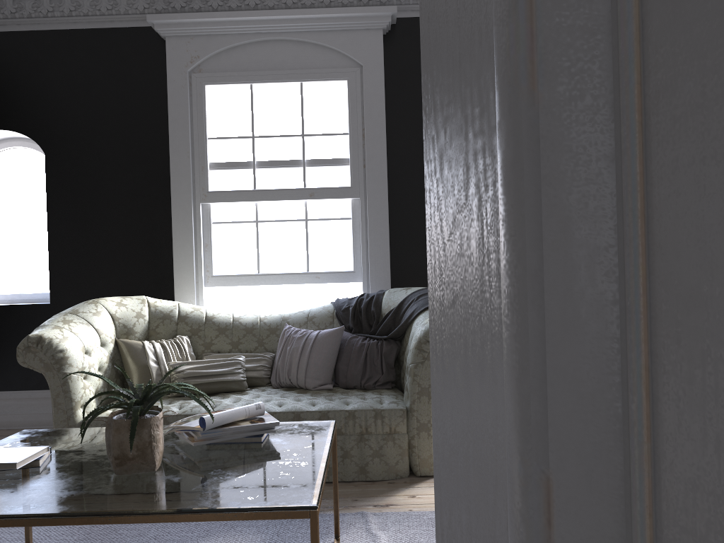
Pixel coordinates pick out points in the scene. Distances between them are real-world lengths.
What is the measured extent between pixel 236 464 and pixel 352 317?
2.49m

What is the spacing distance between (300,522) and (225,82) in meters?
3.75

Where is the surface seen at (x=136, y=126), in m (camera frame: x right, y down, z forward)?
(-1.96, -1.37, 5.46)

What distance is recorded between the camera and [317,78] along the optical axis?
533 cm

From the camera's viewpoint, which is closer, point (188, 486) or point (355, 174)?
point (188, 486)

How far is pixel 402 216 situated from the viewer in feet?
17.9

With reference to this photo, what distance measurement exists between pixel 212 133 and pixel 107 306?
5.84 ft

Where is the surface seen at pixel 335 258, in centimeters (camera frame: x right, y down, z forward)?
(-23, -22, 542)

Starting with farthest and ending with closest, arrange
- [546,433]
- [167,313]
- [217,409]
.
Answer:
[167,313] → [217,409] → [546,433]

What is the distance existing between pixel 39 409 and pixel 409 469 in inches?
138

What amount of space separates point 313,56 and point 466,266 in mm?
5481

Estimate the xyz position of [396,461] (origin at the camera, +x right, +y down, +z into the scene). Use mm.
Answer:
(207, 1070, 3784)

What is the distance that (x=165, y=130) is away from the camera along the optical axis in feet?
17.9

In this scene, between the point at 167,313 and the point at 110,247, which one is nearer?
the point at 167,313

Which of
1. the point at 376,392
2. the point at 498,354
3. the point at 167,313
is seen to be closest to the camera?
the point at 498,354

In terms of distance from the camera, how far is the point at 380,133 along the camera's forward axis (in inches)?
209

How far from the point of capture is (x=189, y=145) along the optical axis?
5318 mm

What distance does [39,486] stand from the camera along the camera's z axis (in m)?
2.06

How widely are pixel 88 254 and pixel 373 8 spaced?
322 centimetres

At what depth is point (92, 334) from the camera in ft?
13.9

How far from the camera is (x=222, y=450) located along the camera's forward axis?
2.44 metres

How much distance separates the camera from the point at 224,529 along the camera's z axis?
10.1 feet

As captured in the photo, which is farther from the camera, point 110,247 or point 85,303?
point 110,247
